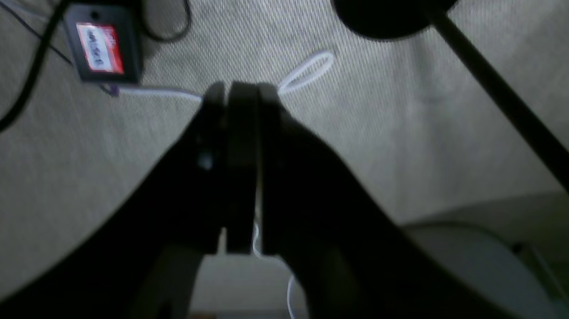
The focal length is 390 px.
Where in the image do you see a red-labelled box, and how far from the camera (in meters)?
[105,50], 0.554 meters

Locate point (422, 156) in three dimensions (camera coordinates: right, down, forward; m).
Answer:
(0.318, -0.008, 0.950)

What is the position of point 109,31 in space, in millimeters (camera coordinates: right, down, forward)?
(-252, -184, 535)

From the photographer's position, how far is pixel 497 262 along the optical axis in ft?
3.663

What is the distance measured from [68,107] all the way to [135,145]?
15.3 cm

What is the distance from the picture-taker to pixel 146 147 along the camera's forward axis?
82.1 centimetres

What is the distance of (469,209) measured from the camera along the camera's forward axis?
114.2cm

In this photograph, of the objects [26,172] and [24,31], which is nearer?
[24,31]

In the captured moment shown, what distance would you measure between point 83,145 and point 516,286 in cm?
111.8

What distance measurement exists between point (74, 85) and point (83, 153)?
0.603 feet

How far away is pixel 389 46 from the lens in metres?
0.716

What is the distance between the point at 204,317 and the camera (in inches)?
59.76

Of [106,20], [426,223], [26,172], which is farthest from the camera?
[426,223]

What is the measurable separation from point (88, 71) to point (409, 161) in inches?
28.35

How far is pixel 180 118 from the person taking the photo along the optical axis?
776 millimetres

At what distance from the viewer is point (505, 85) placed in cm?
38.3

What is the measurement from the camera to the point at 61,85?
68.2 centimetres
